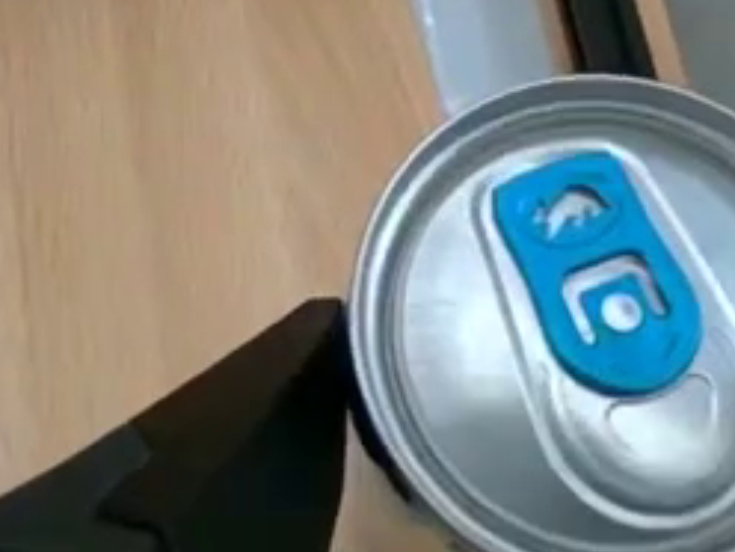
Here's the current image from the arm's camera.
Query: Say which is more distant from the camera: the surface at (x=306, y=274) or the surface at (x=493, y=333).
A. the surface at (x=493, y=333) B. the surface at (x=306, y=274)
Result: B
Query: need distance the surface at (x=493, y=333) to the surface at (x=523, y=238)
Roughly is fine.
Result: 0.01 metres.
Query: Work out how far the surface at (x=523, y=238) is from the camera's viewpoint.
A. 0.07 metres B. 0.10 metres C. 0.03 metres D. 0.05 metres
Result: B
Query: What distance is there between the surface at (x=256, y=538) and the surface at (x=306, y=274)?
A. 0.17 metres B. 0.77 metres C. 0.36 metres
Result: A
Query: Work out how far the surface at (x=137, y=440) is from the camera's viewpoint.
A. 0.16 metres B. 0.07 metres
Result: B
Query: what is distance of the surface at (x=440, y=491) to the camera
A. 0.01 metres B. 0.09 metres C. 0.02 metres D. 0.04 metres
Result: B
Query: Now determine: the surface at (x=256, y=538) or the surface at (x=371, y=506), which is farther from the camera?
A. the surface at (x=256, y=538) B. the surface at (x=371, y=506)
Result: B
